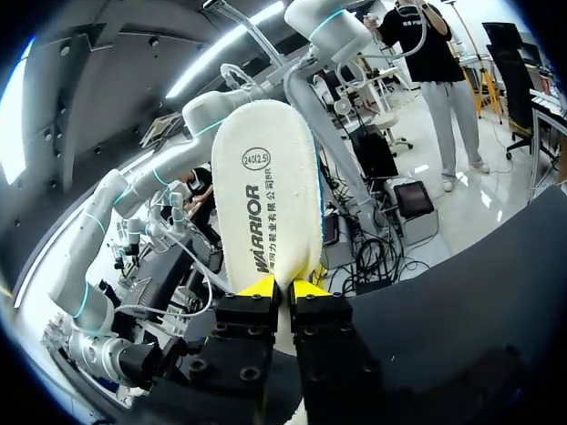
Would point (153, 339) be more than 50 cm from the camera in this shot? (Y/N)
Y
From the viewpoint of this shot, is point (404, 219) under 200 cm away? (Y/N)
Y
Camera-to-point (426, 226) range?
85.0 cm
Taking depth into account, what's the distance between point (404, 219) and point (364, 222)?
30.4 cm
